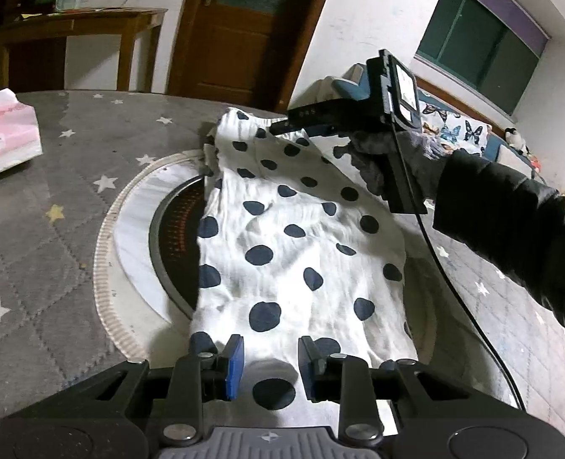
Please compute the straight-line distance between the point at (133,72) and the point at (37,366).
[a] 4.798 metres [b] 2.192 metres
[b]
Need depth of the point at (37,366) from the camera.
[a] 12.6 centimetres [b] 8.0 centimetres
[a]
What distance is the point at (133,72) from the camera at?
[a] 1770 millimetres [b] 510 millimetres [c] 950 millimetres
[a]
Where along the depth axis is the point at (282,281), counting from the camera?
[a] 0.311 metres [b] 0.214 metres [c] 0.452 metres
[b]
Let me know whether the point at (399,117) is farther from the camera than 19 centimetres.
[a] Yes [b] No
[a]
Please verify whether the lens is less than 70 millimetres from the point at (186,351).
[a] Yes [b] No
[b]
